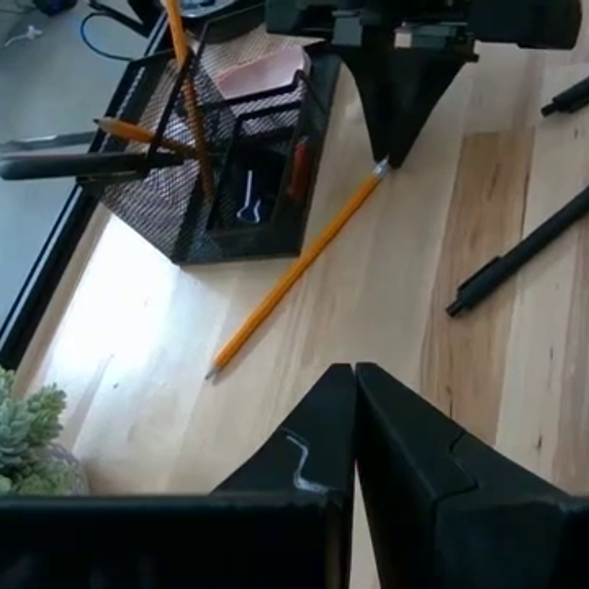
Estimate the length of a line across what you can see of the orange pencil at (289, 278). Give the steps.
Physical size ≈ 18.0 cm
Opposite edges: (206, 378), (386, 164)
Apparent size = sqrt((386 - 206)^2 + (378 - 164)^2) = 280 px
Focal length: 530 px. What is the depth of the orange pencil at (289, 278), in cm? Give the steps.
Distance = focal length * physical size / apparent size = 530 * 18.0 / 280 = 34.1 cm
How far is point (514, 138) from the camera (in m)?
0.320
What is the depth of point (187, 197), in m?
0.367
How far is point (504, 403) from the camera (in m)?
0.252
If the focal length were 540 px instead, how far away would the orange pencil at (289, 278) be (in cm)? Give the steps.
Distance = focal length * physical size / apparent size = 540 * 18.0 / 280 = 34.7 cm
